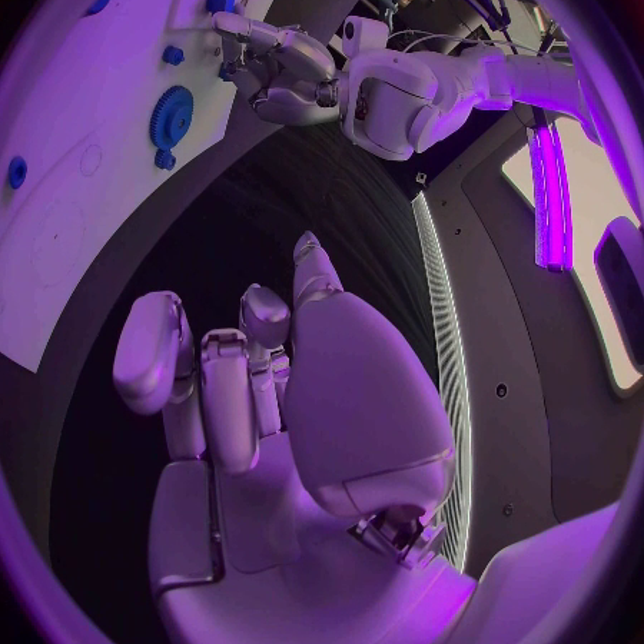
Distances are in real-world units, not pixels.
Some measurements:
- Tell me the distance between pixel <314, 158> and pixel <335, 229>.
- Just about 523 mm.
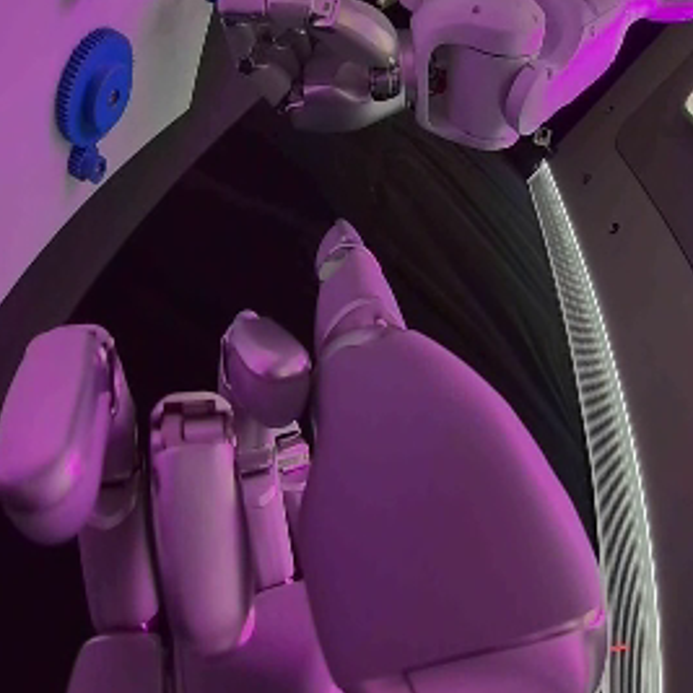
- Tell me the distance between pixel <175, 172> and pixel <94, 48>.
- Just about 280 mm.
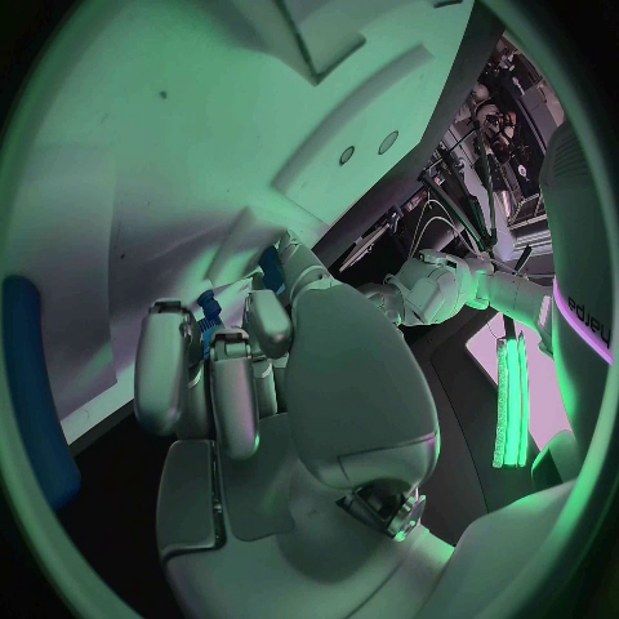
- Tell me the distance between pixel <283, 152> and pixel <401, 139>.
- Just about 134 mm.
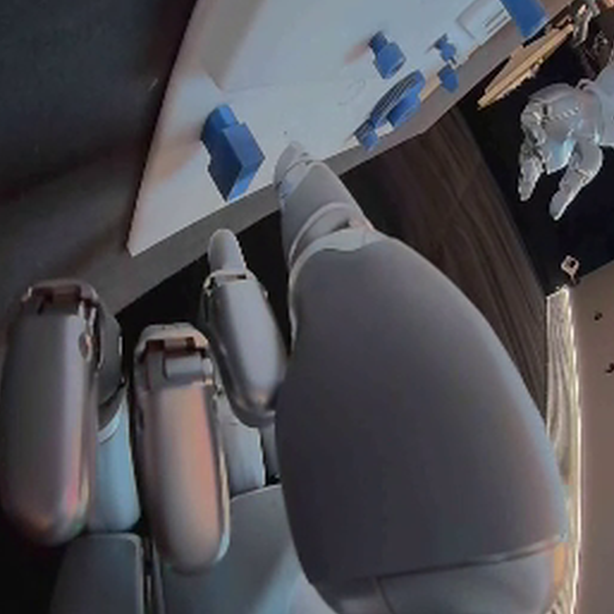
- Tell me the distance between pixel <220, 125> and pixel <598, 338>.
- Just about 2807 mm.
